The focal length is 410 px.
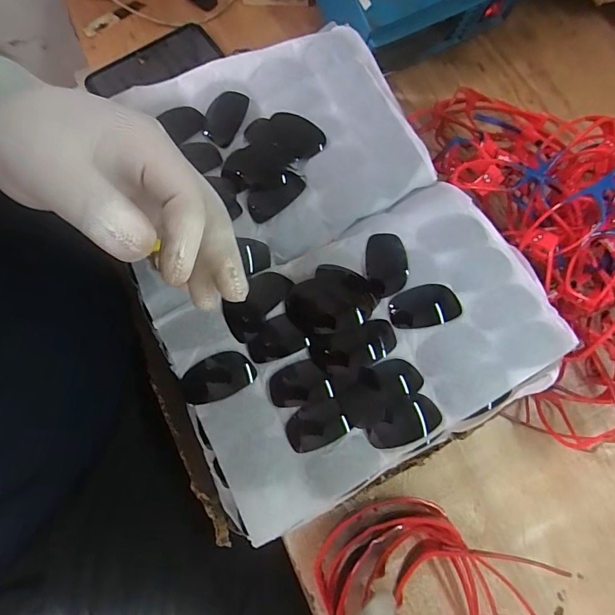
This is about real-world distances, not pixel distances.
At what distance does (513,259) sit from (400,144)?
0.139 meters

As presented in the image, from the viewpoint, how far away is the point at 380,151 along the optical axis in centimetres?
36.8

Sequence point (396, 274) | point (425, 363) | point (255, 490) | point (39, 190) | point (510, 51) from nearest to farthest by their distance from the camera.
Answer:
1. point (39, 190)
2. point (255, 490)
3. point (425, 363)
4. point (396, 274)
5. point (510, 51)

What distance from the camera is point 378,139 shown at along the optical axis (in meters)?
0.371

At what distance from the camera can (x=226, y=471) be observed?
29.6 cm

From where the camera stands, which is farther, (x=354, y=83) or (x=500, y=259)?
(x=354, y=83)

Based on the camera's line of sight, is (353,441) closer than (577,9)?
Yes

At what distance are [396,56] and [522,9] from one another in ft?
0.647

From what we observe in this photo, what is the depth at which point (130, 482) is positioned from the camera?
1.289 ft

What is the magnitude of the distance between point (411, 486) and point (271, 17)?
61.9 centimetres

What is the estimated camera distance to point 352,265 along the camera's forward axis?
1.104 ft

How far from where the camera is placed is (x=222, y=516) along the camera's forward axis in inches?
13.99

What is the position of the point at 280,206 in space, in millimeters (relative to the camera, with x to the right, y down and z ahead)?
(-23, -88, 359)

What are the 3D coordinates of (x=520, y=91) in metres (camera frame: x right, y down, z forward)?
(0.278, -0.282, 0.536)

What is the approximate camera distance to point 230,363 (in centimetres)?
34.3

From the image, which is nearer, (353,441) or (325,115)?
(353,441)

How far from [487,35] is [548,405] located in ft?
1.629

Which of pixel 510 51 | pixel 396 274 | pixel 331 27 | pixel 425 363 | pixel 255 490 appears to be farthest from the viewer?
pixel 510 51

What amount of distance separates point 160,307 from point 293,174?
0.534 ft

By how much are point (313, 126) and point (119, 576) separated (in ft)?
1.431

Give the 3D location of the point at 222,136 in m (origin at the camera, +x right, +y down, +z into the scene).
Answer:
(-0.076, -0.154, 0.371)

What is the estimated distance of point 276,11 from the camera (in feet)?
1.861

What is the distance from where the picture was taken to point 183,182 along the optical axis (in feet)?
0.642
